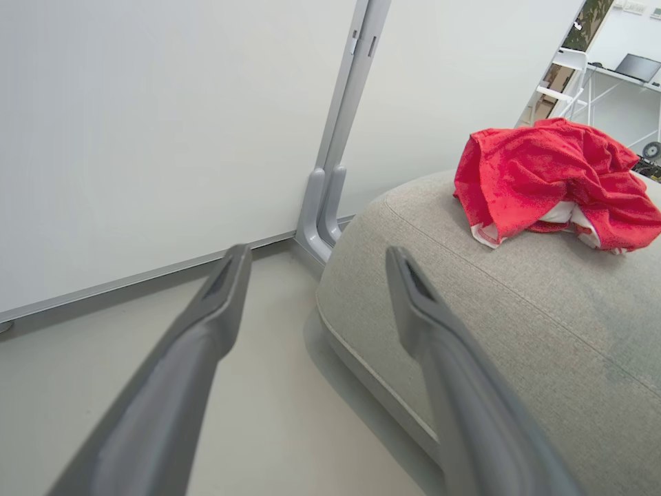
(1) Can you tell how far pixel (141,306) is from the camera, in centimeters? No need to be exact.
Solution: Pixel (141,306) sits about 61 cm away.
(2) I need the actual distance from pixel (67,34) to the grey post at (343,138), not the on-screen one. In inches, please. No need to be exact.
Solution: 20 in or so.
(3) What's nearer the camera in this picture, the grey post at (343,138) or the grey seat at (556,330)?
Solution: The grey seat is nearer.
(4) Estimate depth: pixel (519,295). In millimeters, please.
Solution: About 369 mm from the camera.
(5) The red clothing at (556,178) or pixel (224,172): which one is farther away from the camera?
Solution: Probably pixel (224,172).
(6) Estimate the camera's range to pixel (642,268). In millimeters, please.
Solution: The depth is 401 mm.
